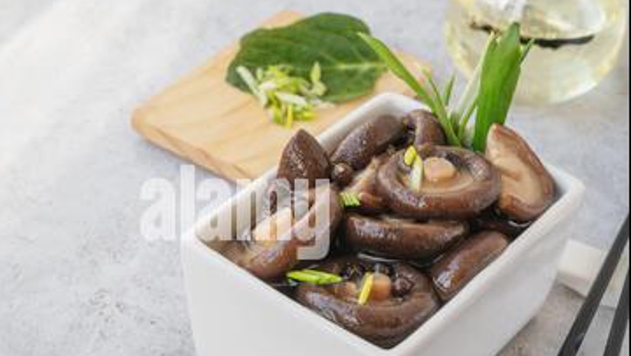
- The dark brown mushroom near x=384, y=302 or the green garnish near x=475, y=93, which one's closer?
= dark brown mushroom
- The marinated mushroom pile or the chopped green onion near x=286, y=92, which one's closer?
= marinated mushroom pile
- The wooden cutting board or the spot at x=375, y=225, which one's closer?
= spot at x=375, y=225
- The spot at x=62, y=330 or the spot at x=32, y=76, which one's closer?
= spot at x=62, y=330
